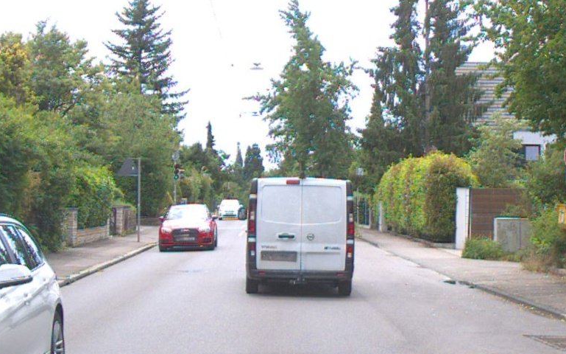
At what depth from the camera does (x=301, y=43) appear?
192 ft

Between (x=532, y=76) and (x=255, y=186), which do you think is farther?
(x=532, y=76)

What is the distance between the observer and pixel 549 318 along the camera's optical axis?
17.3m

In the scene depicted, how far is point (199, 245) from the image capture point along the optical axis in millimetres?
38382

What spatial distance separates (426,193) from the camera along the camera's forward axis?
42.7m

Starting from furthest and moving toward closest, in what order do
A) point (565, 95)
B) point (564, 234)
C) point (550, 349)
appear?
point (564, 234) → point (565, 95) → point (550, 349)

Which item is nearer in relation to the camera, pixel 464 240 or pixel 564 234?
pixel 564 234

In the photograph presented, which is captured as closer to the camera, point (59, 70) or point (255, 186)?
point (255, 186)

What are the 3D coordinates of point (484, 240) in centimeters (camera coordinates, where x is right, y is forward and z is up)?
(604, 3544, -181)

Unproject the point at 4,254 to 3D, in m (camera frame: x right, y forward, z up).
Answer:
(-2.07, 8.88, -0.55)

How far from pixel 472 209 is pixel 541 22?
788 inches

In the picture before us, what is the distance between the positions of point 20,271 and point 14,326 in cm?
77

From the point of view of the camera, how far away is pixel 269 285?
65.2ft

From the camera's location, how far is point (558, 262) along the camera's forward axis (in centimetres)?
2571

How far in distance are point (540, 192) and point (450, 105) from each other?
98.6 feet

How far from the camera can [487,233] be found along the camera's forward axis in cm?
4197

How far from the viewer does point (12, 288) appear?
340 inches

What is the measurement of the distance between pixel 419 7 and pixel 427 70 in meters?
3.50

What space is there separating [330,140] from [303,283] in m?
38.4

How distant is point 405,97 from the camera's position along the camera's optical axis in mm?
62021

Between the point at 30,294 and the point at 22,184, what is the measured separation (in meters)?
19.2

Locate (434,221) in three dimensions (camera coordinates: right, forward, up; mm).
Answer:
(5377, 42070, -1506)

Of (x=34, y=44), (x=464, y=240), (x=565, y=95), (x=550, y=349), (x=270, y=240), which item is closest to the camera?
(x=550, y=349)
